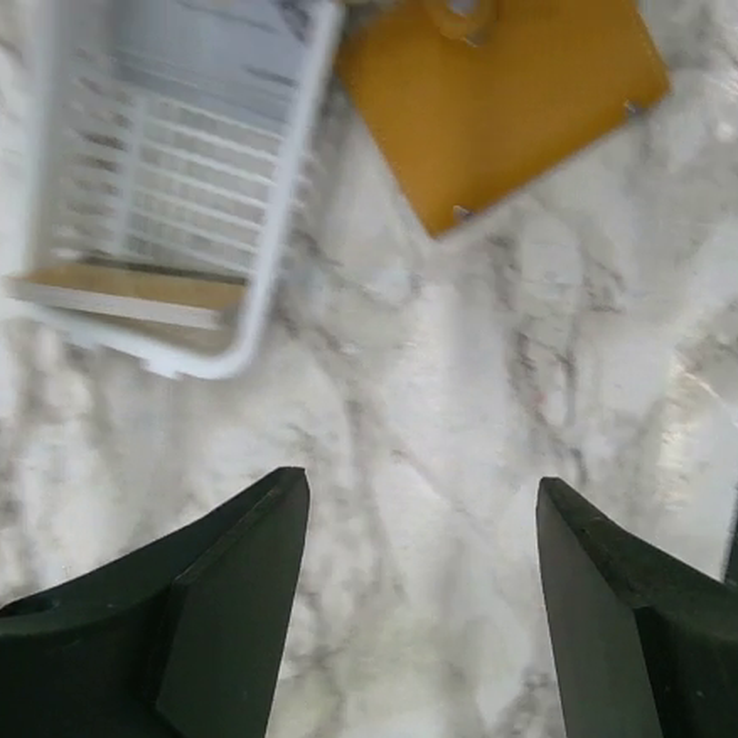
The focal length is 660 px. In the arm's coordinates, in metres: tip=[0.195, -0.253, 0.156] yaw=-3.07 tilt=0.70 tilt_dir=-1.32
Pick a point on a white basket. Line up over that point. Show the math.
White basket: at (142, 176)
Going straight down, the gripper lands at: (478, 393)
Gap right in the image ~ -0.147 m
Gap up in the image ~ 0.094 m
Image right, in the arm's axes = (cos(yaw), sin(yaw)) = (cos(-3.07), sin(-3.07)) = (-0.997, -0.072)
Image up, in the arm's axes = (-sin(yaw), cos(yaw)) = (0.072, -0.997)
Move = gap right * image right + gap up * image up = -0.147 * (-0.997, -0.072) + 0.094 * (0.072, -0.997) = (0.153, -0.083) m
New position = tip + move = (0.195, -0.253) + (0.153, -0.083) = (0.348, -0.336) m
Length of the move = sqrt(0.153**2 + (-0.083)**2) = 0.174 m
Lined up before the move (within 0.02 m)? 0.174 >= 0.02, so no
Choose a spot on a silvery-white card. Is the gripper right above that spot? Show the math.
Silvery-white card: at (224, 58)
Going straight down, the gripper lands at: (478, 393)
Gap right in the image ~ -0.099 m
Gap up in the image ~ 0.134 m
Image right, in the arm's axes = (cos(yaw), sin(yaw)) = (cos(-3.07), sin(-3.07)) = (-0.997, -0.072)
Image up, in the arm's axes = (-sin(yaw), cos(yaw)) = (0.072, -0.997)
Move = gap right * image right + gap up * image up = -0.099 * (-0.997, -0.072) + 0.134 * (0.072, -0.997) = (0.108, -0.126) m
New position = tip + move = (0.195, -0.253) + (0.108, -0.126) = (0.303, -0.379) m
Length of the move = sqrt(0.108**2 + (-0.126)**2) = 0.166 m
Lined up (within 0.02 m)? 0.166 >= 0.02, so no
